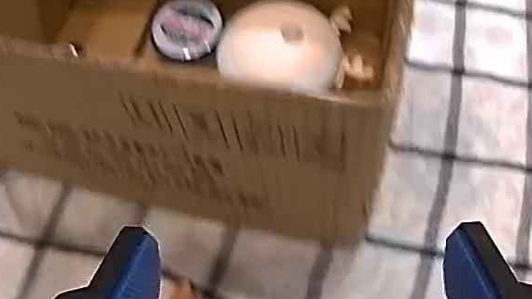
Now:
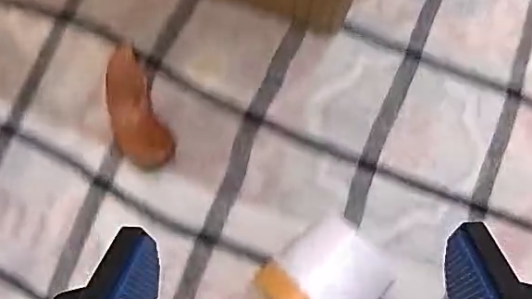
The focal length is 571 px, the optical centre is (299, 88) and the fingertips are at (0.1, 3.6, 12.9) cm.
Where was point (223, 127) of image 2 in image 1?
out of view
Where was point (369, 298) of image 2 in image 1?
out of view
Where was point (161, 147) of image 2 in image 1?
out of view
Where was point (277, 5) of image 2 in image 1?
[305, 233]
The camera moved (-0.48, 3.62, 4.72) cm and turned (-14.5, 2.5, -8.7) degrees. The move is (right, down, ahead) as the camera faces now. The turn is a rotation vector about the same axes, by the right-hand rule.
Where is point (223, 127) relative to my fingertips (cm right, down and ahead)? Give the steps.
In image 1: out of view, so can't triangulate
Depth by eye: about 24.6 cm
Right of the camera = (x - centre x) * depth / focal length = (223 - 299) * 24.6 / 571 = -3.3 cm
Down from the camera = (y - centre y) * depth / focal length = (127 - 88) * 24.6 / 571 = 1.7 cm
Offset = (right, down, depth) - fingertips = (-3.3, 1.7, 24.6) - (0.1, 3.6, 12.9) = (-3.4, -1.9, 11.7) cm
Between the fingers? no
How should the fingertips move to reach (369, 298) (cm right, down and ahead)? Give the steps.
In image 1: out of view, so can't triangulate
Depth by eye: about 19.9 cm
Right of the camera: about 2.6 cm
Down from the camera: about 7.7 cm
Offset = (right, down, depth) - fingertips = (2.6, 7.7, 19.9) - (0.1, 3.6, 12.9) = (2.5, 4.1, 7.0) cm
Between the fingers? no
